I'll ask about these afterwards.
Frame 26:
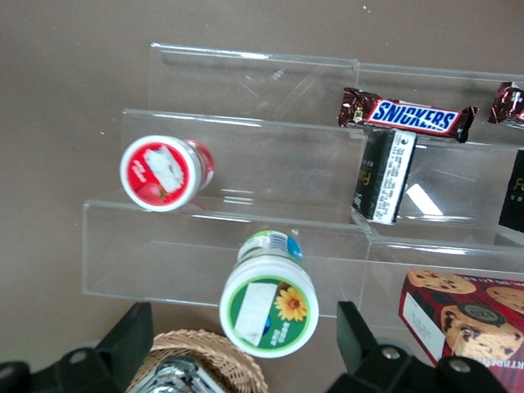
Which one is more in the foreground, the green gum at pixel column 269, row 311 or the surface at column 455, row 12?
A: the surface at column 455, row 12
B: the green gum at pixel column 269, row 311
B
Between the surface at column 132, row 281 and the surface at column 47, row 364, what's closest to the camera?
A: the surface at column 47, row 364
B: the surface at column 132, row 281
B
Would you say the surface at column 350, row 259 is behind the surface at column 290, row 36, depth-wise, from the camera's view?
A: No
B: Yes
A
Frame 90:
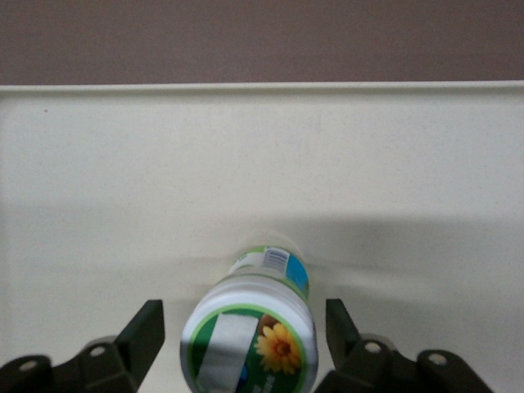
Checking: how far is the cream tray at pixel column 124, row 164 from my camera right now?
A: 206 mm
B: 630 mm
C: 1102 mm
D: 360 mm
A
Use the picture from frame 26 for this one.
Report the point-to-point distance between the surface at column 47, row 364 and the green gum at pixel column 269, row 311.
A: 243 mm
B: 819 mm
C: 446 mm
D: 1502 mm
C
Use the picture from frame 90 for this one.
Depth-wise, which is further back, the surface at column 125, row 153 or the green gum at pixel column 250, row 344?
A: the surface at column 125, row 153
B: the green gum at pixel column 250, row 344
A
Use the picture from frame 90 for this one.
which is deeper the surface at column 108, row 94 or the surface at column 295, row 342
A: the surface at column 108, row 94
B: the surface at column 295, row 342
A
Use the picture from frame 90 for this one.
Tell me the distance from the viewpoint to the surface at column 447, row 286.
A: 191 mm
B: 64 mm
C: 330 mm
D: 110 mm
A
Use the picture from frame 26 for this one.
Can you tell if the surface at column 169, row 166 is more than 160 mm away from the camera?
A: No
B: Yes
B
